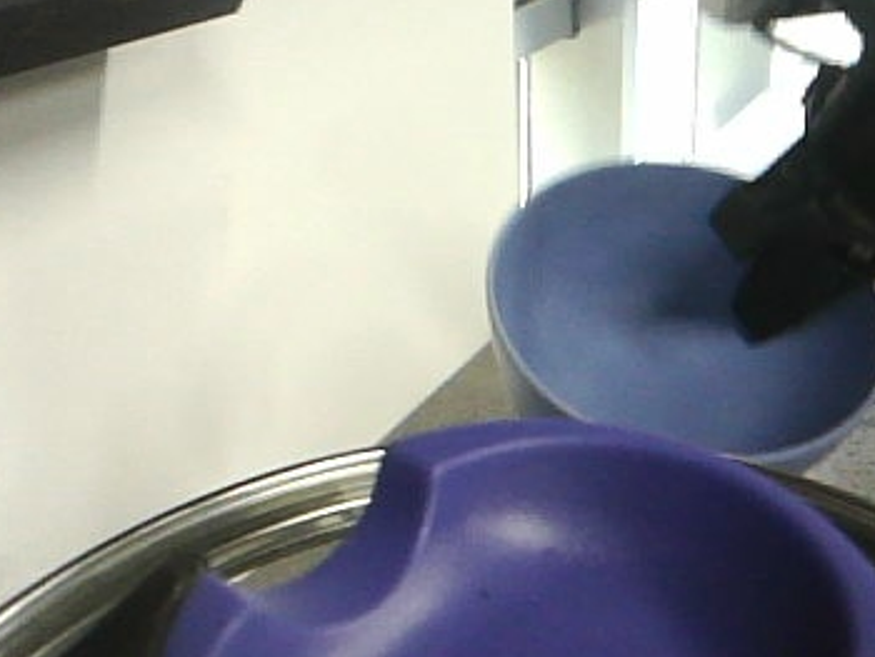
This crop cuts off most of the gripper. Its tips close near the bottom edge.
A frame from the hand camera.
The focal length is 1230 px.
**Hey, is the hand aimed at the light blue bowl at (613, 278) to within about 4.7 cm? Yes or no?**
no

**How deep is the light blue bowl at (613, 278) relative to the fingertips, in the gripper's pointing direction? Answer in cm.**
about 37 cm

